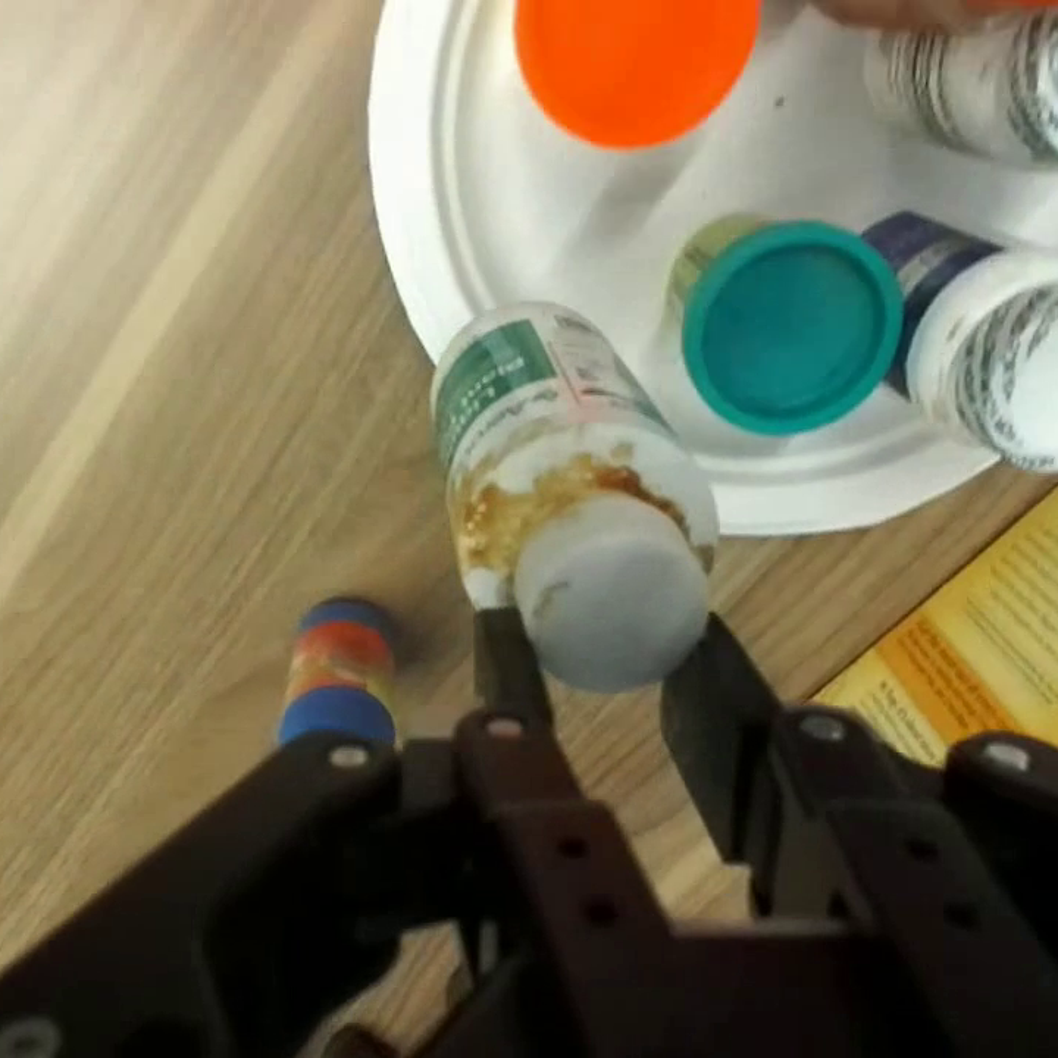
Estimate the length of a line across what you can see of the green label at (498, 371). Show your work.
Physical size ≈ 2.6 cm
Edges: (437, 424), (540, 336)
Size in pixels = √((540 - 437)² + (424 - 336)²) = 135 px
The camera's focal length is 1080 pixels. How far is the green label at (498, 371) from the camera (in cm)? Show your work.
Depth = focal length · physical size / size in pixels = 1080 · 2.6 / 135 = 20.8 cm
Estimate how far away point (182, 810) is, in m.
0.395
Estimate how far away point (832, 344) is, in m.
0.262
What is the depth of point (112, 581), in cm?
35.2
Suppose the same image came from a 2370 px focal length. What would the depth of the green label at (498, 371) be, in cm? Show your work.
Depth = focal length · physical size / size in pixels = 2370 · 2.6 / 135 = 45.6 cm
